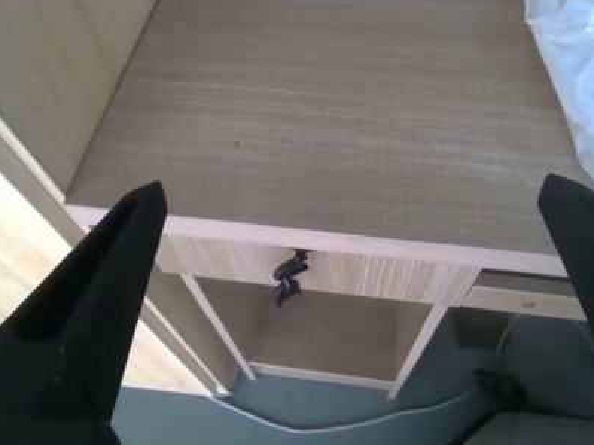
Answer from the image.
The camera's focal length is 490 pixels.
**Question:** What's the depth to the point at (203, 337)? Use m. Use a full sentence.
**Answer:** The point at (203, 337) has a depth from the camera of 0.721 m.

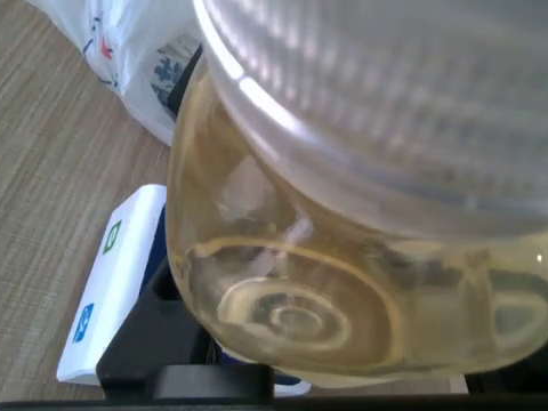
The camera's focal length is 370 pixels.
**Question:** What's the depth to the point at (21, 119)? Use m. Use a full sentence.
**Answer:** The point at (21, 119) has a depth from the camera of 0.224 m.

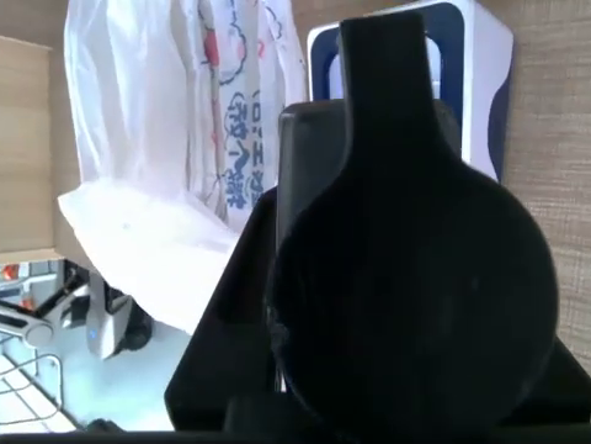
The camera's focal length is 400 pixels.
**Question:** What's the depth to the point at (196, 237)? Use m. Use a full sentence.
**Answer:** The point at (196, 237) has a depth from the camera of 0.294 m.

